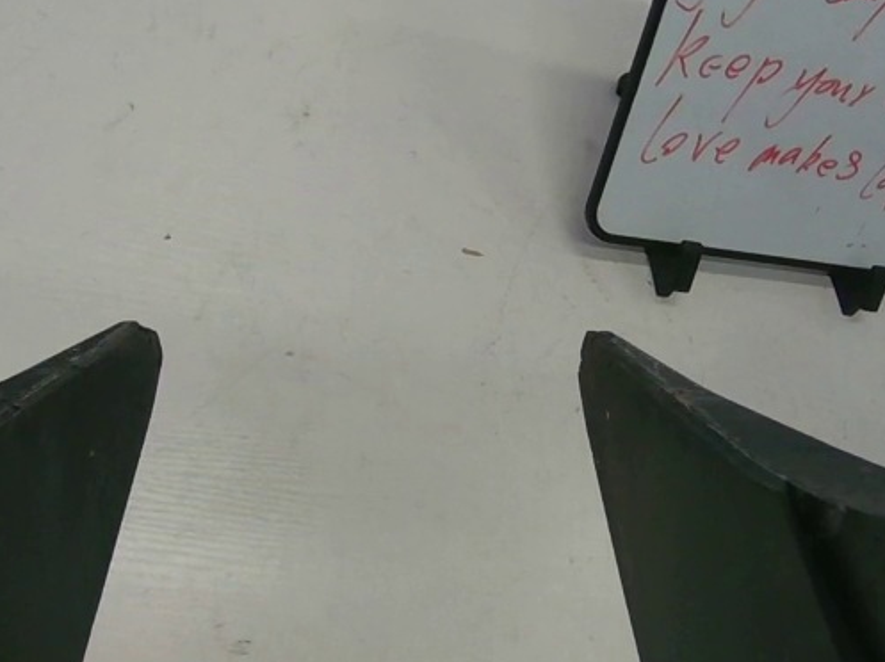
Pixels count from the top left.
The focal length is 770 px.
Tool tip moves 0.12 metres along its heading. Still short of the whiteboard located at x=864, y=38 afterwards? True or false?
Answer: true
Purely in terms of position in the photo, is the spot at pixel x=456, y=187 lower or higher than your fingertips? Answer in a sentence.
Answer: In the photo, the spot at pixel x=456, y=187 appears higher than the fingertips.
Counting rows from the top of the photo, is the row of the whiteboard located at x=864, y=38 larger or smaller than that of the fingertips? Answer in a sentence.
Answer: The row number is smaller for the whiteboard located at x=864, y=38.
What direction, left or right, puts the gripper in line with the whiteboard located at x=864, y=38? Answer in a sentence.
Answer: With respect to the fingers, the whiteboard located at x=864, y=38 is located on the right.
